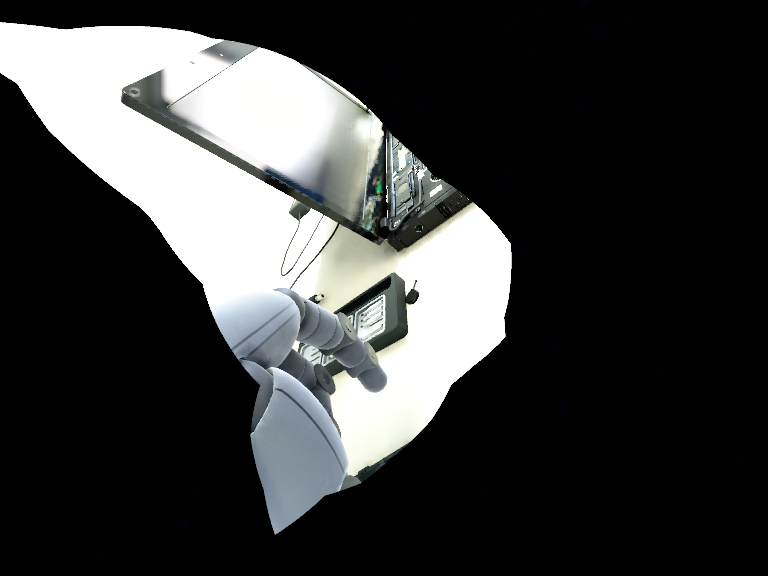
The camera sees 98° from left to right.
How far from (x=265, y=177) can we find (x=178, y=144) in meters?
0.587

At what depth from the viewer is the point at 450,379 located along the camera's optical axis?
0.232 metres

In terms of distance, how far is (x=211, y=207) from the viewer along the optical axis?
28.78 inches

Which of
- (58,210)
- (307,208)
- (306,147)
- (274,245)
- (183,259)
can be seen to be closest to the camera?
(58,210)

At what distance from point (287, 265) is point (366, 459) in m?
0.472

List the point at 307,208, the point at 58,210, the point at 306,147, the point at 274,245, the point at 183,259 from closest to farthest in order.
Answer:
the point at 58,210
the point at 306,147
the point at 183,259
the point at 307,208
the point at 274,245

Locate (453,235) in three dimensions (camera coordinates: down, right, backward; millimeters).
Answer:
(-51, 67, -322)

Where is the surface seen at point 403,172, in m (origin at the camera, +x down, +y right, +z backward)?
(-0.150, 0.025, -0.434)

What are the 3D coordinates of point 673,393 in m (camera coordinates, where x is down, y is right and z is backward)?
(0.006, 0.017, -0.020)

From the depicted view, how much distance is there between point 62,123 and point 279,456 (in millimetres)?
792

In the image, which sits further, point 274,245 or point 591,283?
point 274,245

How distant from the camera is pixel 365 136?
522 millimetres

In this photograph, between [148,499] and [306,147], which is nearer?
[148,499]

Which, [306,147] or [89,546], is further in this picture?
[306,147]

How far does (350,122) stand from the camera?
0.521 m

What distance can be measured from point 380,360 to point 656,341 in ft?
0.923

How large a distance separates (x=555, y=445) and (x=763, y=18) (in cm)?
2.9

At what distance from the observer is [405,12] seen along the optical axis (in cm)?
1.8

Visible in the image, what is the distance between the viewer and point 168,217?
646mm

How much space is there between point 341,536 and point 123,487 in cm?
1.1

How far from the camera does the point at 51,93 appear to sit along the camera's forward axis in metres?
0.582

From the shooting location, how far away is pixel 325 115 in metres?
0.478

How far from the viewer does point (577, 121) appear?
0.063 ft
